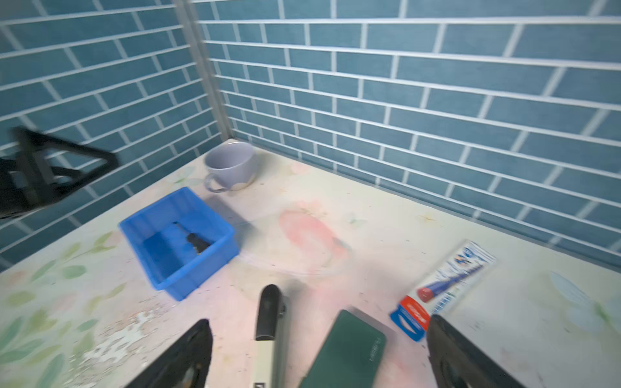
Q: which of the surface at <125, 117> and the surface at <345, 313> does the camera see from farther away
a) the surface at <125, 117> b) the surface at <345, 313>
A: a
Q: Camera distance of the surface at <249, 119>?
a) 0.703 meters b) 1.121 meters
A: a
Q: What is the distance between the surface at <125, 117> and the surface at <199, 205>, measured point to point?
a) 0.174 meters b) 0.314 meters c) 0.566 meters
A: b
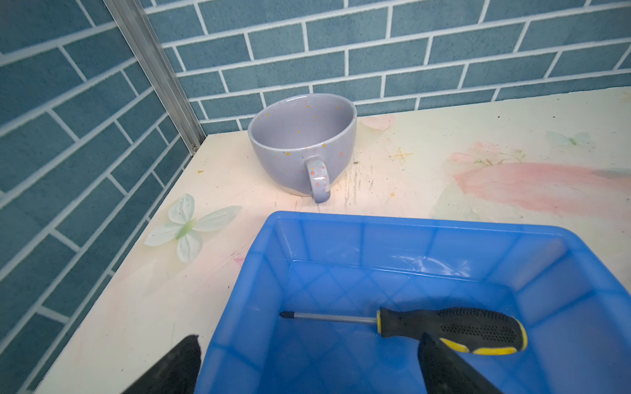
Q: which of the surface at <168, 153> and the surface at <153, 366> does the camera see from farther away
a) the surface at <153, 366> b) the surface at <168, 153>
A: b
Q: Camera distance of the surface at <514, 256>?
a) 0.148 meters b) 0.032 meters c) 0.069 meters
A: a
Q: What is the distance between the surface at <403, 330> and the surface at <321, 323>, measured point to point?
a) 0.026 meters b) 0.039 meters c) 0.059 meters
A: c
